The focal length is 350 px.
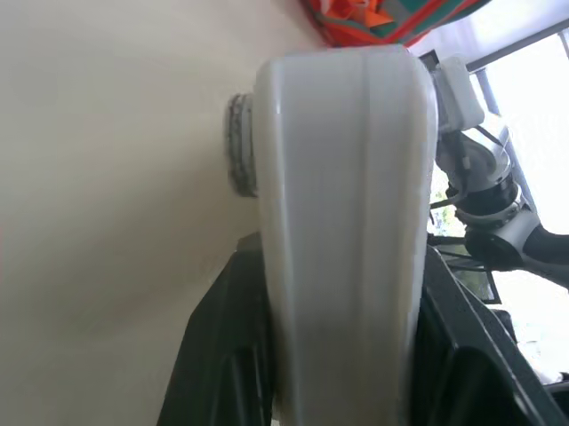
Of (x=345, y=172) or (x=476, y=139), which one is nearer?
(x=345, y=172)

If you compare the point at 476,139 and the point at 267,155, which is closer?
the point at 267,155

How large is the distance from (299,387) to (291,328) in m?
0.013

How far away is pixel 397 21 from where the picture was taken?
37.6 centimetres

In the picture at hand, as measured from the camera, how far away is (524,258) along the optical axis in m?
0.356

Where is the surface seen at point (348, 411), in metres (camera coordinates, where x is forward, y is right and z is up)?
(0.066, 0.012, -0.038)

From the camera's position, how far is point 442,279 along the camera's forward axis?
65 mm

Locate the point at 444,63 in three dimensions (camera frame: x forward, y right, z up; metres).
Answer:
(0.218, 0.100, 0.095)

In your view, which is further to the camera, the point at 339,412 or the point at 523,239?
the point at 523,239

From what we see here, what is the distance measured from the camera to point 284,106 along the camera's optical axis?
2.26 inches

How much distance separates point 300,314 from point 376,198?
2.3 centimetres

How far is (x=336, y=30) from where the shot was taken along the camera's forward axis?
0.388m

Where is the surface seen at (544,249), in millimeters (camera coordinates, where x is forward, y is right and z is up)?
(344, 259, -35)

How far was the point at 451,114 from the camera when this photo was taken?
220 millimetres

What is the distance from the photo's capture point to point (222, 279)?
0.070 metres

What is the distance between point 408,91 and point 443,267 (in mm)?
35

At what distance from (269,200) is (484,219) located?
355 mm

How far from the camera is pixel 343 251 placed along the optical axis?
0.192ft

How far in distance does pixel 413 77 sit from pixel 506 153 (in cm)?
28.1

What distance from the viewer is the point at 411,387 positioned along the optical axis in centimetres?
6.3

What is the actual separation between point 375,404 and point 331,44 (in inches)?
16.10
